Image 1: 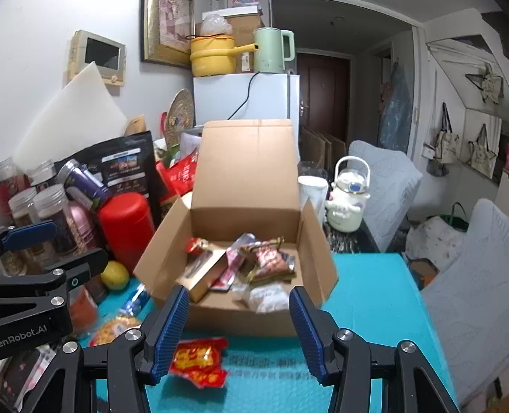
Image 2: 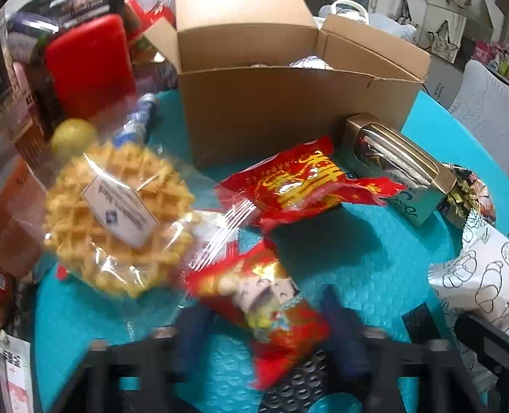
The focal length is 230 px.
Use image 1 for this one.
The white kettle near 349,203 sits 52.8 centimeters from the camera.
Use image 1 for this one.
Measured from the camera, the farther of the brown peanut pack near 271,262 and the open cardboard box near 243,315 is the brown peanut pack.
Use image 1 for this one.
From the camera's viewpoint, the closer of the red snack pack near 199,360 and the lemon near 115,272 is the red snack pack.
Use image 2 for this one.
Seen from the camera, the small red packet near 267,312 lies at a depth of 8.8 centimeters.
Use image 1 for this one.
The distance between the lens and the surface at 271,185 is 48.4 centimeters.
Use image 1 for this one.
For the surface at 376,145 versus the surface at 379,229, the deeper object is the surface at 376,145.
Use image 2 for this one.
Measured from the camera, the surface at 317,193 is 11.9 centimeters away.
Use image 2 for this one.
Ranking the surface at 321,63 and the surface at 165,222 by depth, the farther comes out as the surface at 321,63.
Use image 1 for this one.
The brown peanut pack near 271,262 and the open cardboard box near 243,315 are 10.2 centimeters apart.
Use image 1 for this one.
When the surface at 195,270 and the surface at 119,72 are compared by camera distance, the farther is the surface at 119,72.
